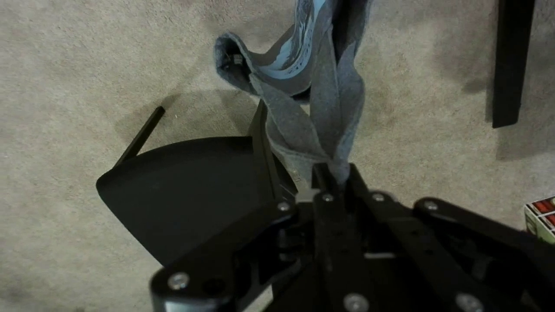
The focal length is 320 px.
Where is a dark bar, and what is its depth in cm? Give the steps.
Position in the image: (511, 61)
Edge pixels: (495, 62), (526, 64)
Span in the image = √((526 - 495)² + (64 - 62)²) = 31 px
Actual span ≈ 9.2 cm
Depth = focal length · actual span / span in the image = 320 · 9.2 / 31 = 95.0 cm
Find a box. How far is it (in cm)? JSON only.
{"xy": [542, 216], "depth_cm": 128.0}
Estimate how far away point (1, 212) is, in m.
1.431
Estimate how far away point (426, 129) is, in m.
1.172
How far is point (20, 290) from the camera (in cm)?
174.5
